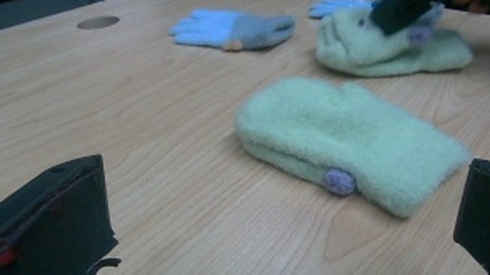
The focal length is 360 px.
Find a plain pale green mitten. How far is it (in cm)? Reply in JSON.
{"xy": [342, 139], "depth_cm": 18.8}
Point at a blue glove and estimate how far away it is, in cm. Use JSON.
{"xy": [234, 30], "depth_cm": 34.8}
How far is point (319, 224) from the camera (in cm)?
16.7
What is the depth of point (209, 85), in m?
0.284
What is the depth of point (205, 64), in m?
0.317
